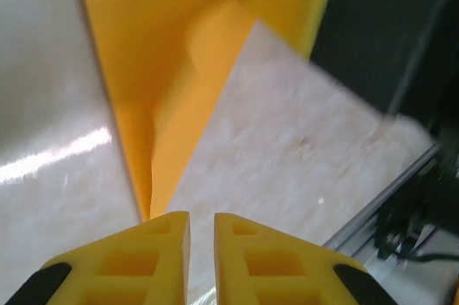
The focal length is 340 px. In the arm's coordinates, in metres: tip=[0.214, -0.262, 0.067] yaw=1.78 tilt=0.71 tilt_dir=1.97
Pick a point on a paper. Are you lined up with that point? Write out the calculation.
Paper: at (163, 22)
Spot straight below the gripper: (109, 153)
Gap right in the picture ≈ 0.028 m
Gap up in the picture ≈ 0.049 m
Picture right, in the arm's axes = (cos(yaw), sin(yaw)) = (cos(1.78), sin(1.78)) = (-0.208, 0.978)
Picture up, in the arm's axes = (-sin(yaw), cos(yaw)) = (-0.978, -0.208)
Move = gap right × picture right + gap up × picture up = 0.028 × (-0.208, 0.978) + 0.049 × (-0.978, -0.208) = (-0.054, 0.017) m
Goal = tip + move = (0.214, -0.262) + (-0.054, 0.017) = (0.160, -0.245) m
Distance to move = √((-0.054)² + 0.017²) = 0.057 m
Lined up (within 0.02 m)? 0.057 ≥ 0.02, so no
